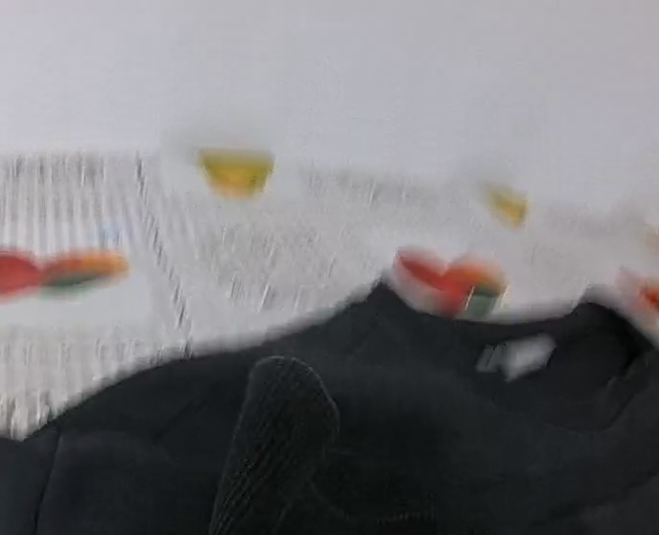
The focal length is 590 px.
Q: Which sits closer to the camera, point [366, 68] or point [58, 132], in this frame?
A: point [58, 132]
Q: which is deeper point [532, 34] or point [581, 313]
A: point [532, 34]
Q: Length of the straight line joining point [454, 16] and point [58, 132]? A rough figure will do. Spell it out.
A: twenty-eight centimetres
